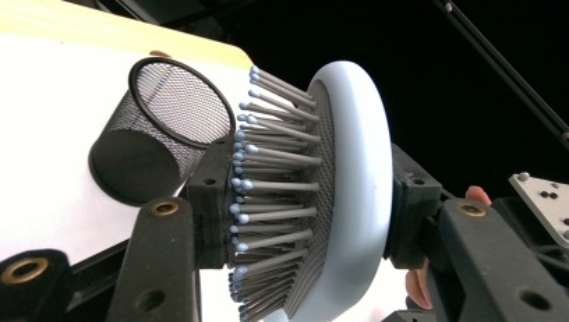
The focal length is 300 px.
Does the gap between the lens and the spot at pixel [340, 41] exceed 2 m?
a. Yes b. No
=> b.
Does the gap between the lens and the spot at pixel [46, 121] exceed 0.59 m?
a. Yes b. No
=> b.
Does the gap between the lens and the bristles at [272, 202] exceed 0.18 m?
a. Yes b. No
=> b.
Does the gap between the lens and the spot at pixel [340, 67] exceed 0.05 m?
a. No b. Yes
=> b.
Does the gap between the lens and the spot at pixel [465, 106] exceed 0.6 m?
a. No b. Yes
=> b.
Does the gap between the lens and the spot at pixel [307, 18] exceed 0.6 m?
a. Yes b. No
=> a.
